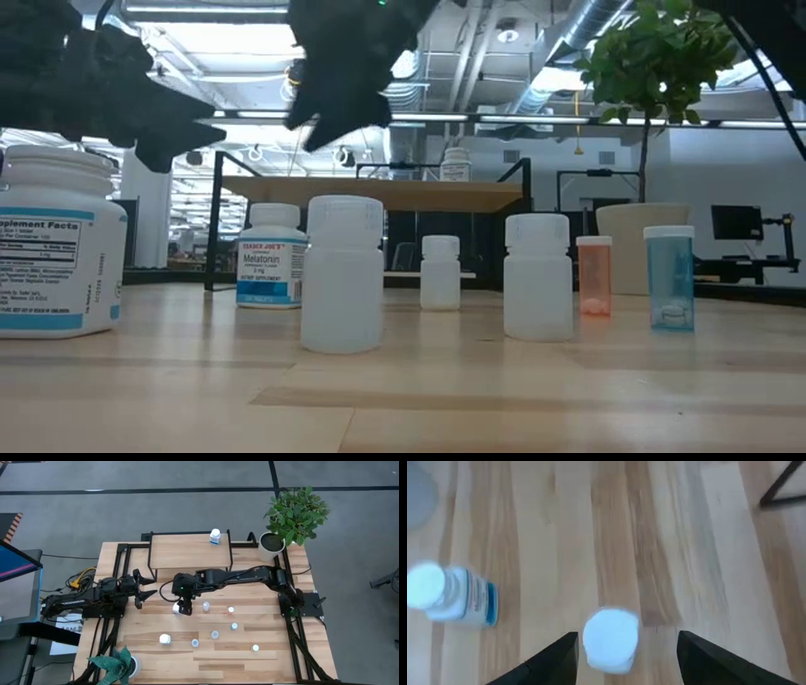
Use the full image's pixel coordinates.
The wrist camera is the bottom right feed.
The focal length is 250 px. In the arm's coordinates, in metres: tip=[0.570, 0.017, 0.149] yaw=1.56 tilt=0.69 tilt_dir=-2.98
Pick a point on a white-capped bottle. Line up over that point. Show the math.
White-capped bottle: at (610, 639)
Going straight down, the gripper lands at: (633, 655)
Gap right in the image ≈ -0.014 m
Gap up in the image ≈ 0.011 m
Image right, in the arm's axes = (cos(yaw), sin(yaw)) = (cos(1.56), sin(1.56)) = (0.011, 1.000)
Image up, in the arm's axes = (-sin(yaw), cos(yaw)) = (-1.000, 0.011)
Move = gap right × image right + gap up × image up = -0.014 × (0.011, 1.000) + 0.011 × (-1.000, 0.011) = (-0.011, -0.014) m
Target = tip + move = (0.570, 0.017) + (-0.011, -0.014) = (0.559, 0.003) m
Length of the move = √((-0.011)² + (-0.014)²) = 0.018 m
Lined up before the move (within 0.02 m)? 0.018 < 0.02, so yes
